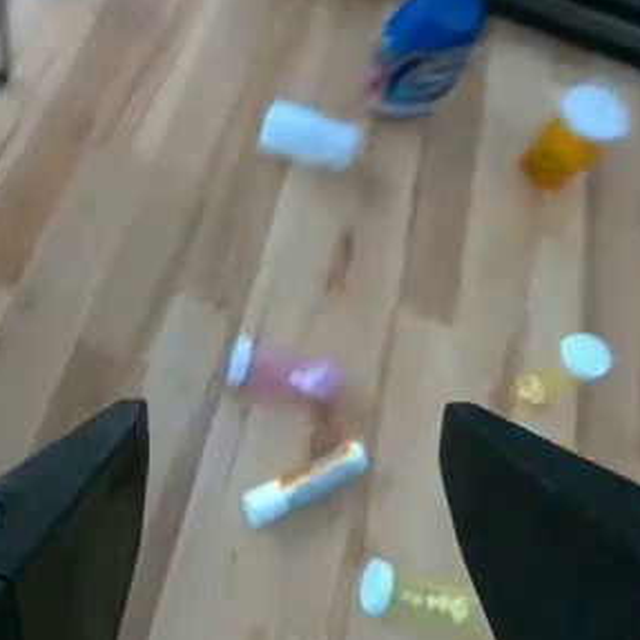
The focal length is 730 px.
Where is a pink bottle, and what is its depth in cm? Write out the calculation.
Position in the image: (270, 373)
Endpoints: (231, 358), (342, 386)
Span in the image = sqrt((342 - 231)**2 + (386 - 358)**2) = 114 px
Real span ~ 6.8 cm
Depth = focal length * real span / span in the image = 730 * 6.8 / 114 = 43.5 cm
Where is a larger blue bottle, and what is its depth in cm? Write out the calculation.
Position in the image: (440, 18)
Endpoints: (382, 33), (465, 66)
Span in the image = sqrt((465 - 382)**2 + (66 - 33)**2) = 89 px
Real span ~ 6.1 cm
Depth = focal length * real span / span in the image = 730 * 6.1 / 89 = 50.0 cm
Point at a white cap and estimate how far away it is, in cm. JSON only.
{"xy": [592, 108], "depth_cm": 48.5}
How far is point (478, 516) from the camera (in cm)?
9.3
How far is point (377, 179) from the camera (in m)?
0.506
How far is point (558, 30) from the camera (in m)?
0.604
